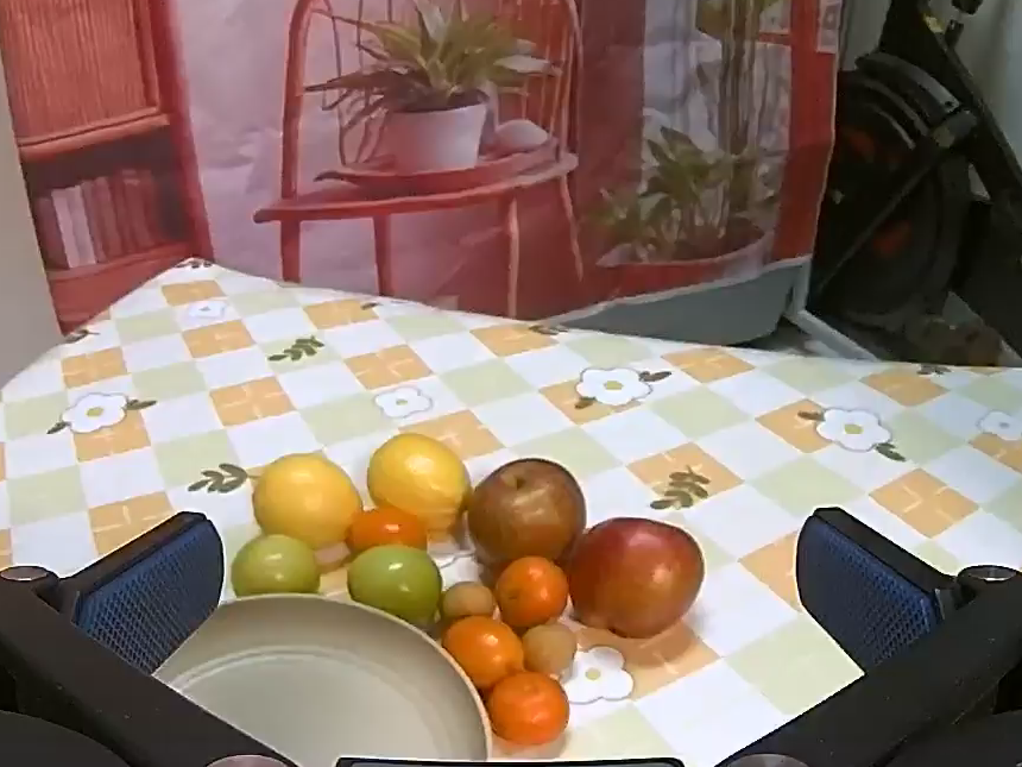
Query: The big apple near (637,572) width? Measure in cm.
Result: about 6.7 cm
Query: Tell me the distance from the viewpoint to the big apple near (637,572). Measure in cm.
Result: about 41.1 cm
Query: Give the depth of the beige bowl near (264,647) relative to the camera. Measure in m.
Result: about 0.414 m
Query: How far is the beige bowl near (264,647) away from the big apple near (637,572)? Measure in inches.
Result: about 7.5 in
